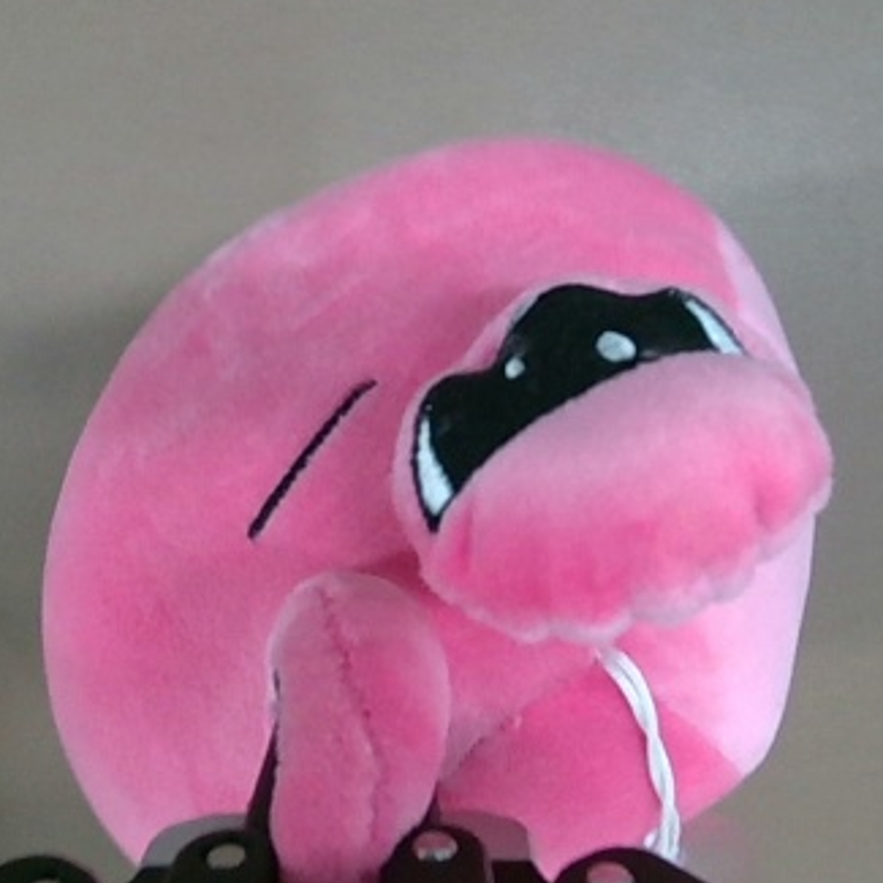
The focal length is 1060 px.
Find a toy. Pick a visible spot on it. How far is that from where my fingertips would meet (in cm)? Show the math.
Where the fingertips would meet: pixel (355, 767), depth ≈ 16.4 cm
Toy: pixel (446, 487), depth ≈ 16.5 cm
Forward = object depth - fingertip depth = 16.5 - 16.4 = 0.1 cm
Right of the fingertips ≈ 1.4 cm
Down from the fingertips ≈ -4.4 cm
Distance = √(forward² + right² + down²) = √(0.1² + 1.4² + (-4.4)²) = 4.6 cm
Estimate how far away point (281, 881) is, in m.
0.116
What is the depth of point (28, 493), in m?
0.425
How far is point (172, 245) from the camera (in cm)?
41.0
